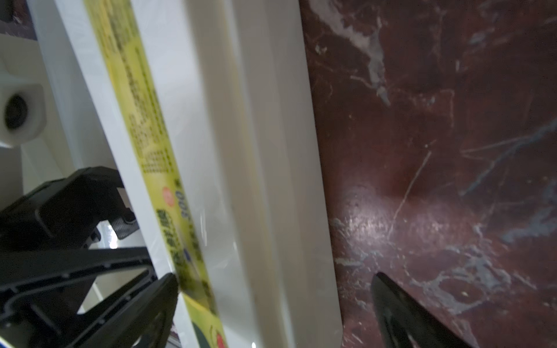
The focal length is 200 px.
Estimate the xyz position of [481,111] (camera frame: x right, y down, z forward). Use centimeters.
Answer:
(10.6, -2.8, 10.0)

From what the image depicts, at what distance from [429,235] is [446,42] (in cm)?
10.3

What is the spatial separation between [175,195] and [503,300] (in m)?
0.190

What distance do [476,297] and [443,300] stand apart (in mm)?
18

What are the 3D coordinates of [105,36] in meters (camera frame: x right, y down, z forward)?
(-0.060, -0.044, 0.069)

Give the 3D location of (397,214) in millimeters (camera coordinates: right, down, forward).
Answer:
(82, 27, 131)

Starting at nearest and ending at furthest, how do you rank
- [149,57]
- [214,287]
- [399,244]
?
[149,57] < [214,287] < [399,244]

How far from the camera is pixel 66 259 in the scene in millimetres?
97

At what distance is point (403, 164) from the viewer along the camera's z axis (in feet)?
0.398

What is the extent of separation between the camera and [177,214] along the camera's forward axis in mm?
80

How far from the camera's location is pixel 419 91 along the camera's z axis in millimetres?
109

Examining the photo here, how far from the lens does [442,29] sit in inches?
3.87

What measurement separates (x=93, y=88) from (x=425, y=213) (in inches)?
7.35

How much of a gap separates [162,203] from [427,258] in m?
0.162

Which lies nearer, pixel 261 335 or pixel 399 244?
pixel 261 335

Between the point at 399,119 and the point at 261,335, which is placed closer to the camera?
the point at 261,335

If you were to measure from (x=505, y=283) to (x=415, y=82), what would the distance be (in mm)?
121

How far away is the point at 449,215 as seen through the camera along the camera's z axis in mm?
117

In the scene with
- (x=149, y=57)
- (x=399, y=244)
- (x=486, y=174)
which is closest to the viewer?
(x=149, y=57)

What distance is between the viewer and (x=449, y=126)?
10.7 centimetres

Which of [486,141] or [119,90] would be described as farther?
[486,141]

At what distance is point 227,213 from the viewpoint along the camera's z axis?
64 millimetres

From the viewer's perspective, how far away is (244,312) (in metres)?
0.076
